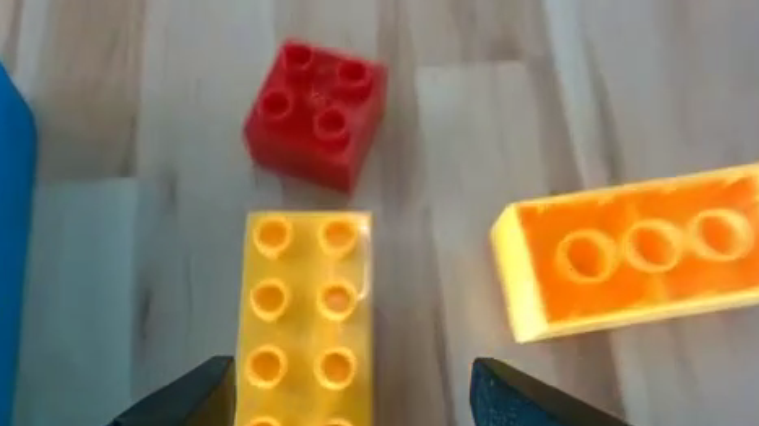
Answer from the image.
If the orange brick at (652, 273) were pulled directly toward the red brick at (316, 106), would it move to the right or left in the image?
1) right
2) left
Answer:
2
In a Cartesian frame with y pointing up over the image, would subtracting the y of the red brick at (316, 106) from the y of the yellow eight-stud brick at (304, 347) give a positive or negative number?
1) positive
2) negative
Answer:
2
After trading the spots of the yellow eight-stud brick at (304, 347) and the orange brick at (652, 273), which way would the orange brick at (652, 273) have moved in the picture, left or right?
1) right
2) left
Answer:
2
